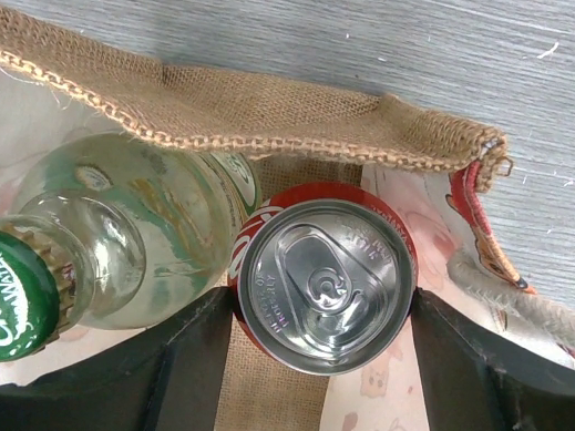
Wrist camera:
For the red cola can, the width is 2.2 in.
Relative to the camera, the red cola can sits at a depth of 5.1 in.
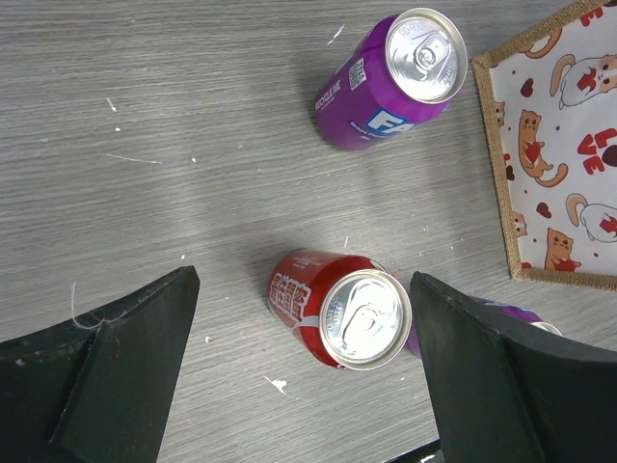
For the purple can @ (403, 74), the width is 2.4 in.
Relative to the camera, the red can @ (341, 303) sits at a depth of 7.6 in.
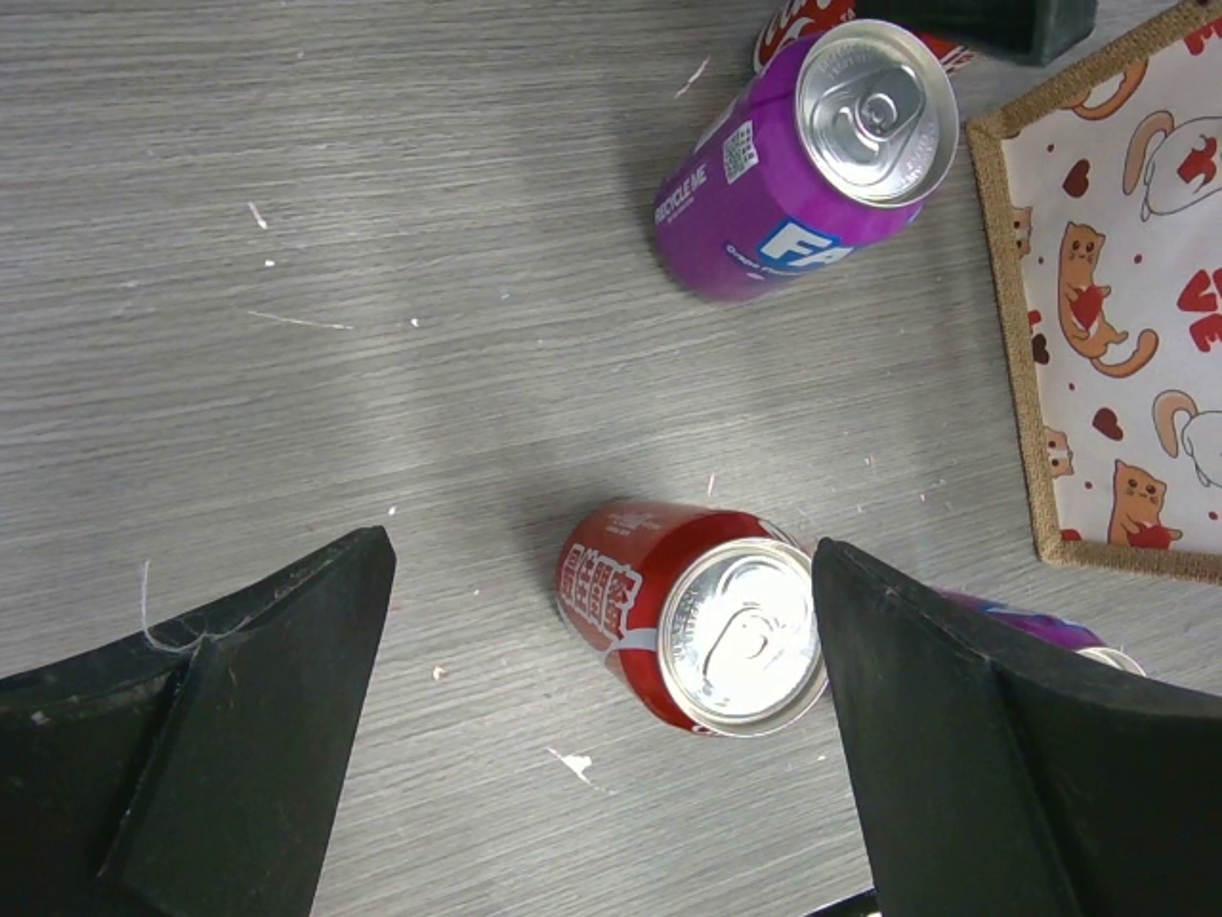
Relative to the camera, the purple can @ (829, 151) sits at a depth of 8.2 in.
